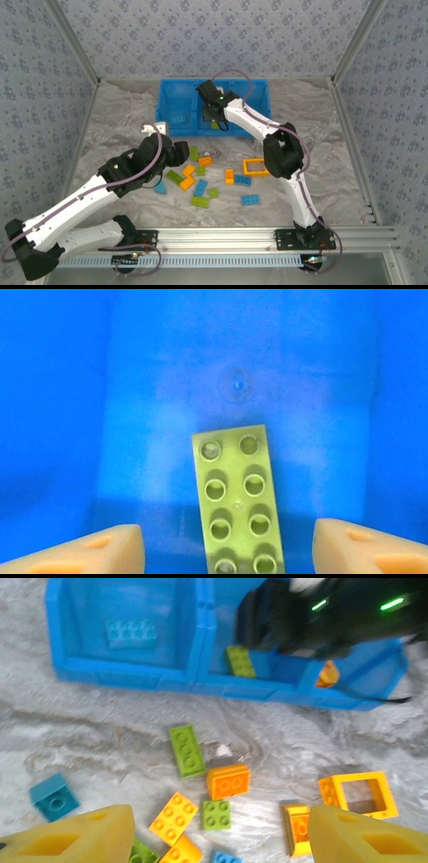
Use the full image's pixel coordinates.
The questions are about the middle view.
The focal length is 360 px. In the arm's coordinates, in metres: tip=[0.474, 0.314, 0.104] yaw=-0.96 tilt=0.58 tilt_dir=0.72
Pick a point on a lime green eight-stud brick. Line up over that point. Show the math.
Lime green eight-stud brick: at (236, 506)
Where the gripper would land: (238, 506)
Error right in the picture ~ -0.001 m
Error up in the picture ~ 0.000 m
Picture right, in the arm's axes = (cos(yaw), sin(yaw)) = (cos(-0.96), sin(-0.96)) = (0.574, -0.819)
Picture up, in the arm's axes = (-sin(yaw), cos(yaw)) = (0.819, 0.574)
Move = error right * picture right + error up * picture up = -0.001 * (0.574, -0.819) + 0.000 * (0.819, 0.574) = (-0.001, 0.001) m
Goal = tip + move = (0.474, 0.314) + (-0.001, 0.001) = (0.473, 0.315) m
Distance to move = sqrt((-0.001)**2 + 0.001**2) = 0.001 m
Lined up before the move (within 0.02 m)? 0.001 < 0.02, so yes
